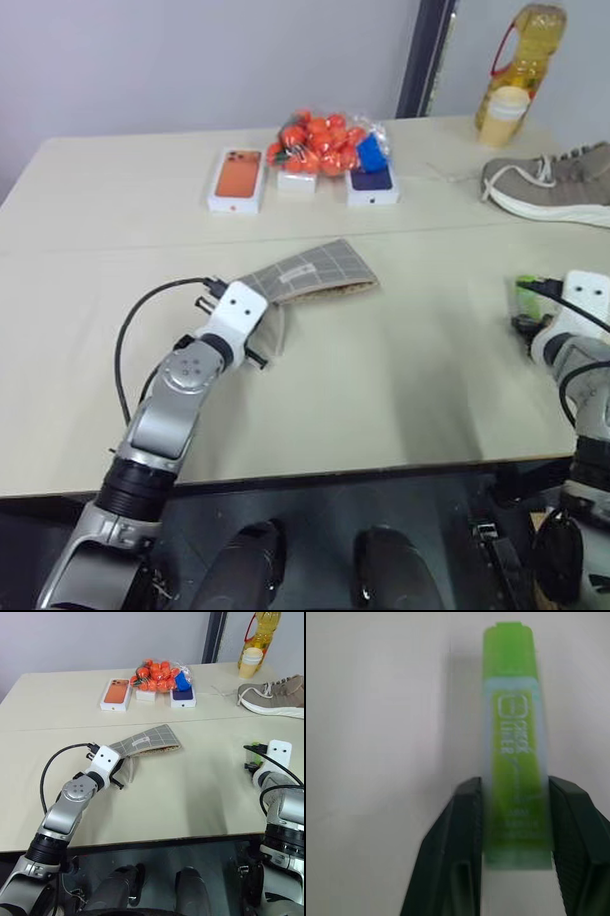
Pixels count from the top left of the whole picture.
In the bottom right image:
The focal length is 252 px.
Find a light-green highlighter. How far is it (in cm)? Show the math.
Position in the image: (516, 738)
Opposite edges: (484, 746), (545, 745)
Apparent span = √((545 − 484)² + (746 − 745)²) = 61 px
Real span ≈ 2.1 cm
Distance from the camera = focal length × real span ÷ apparent span = 252 × 2.1 ÷ 61 = 8.7 cm
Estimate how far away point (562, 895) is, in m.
0.074
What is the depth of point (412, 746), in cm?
11.8
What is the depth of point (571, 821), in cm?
6.7
